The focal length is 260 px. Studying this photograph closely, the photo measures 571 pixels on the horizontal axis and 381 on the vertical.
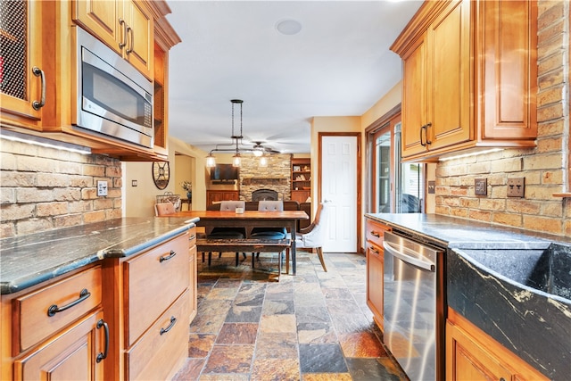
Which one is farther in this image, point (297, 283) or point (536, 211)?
point (297, 283)

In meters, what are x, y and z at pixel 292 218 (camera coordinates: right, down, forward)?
(0.08, 0.35, 3.35)

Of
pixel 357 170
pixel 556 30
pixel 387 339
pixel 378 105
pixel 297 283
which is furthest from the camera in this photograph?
pixel 357 170

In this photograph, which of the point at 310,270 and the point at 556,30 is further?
the point at 310,270

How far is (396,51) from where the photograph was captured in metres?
2.16

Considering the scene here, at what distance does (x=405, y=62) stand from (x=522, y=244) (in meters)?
1.62

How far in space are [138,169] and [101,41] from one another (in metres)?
4.55

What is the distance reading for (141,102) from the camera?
64.0 inches

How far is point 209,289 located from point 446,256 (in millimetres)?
2535

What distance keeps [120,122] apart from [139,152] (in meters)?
0.34

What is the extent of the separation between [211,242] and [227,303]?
0.92m

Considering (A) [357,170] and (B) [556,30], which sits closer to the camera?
(B) [556,30]

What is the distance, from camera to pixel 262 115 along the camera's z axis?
183 inches

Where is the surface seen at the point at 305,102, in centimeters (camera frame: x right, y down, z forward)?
(30, -130, 390)

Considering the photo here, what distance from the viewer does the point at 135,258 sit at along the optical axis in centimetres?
109

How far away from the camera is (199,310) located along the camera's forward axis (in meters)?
2.47

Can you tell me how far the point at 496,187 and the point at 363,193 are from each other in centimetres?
291

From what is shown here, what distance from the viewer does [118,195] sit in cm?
208

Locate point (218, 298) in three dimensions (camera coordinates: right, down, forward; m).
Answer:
(-0.69, 1.11, 2.72)

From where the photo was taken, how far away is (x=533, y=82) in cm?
137

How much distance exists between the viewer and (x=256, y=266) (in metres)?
3.87

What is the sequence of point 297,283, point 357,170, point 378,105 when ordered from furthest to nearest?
point 357,170, point 378,105, point 297,283

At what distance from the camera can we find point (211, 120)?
508 cm
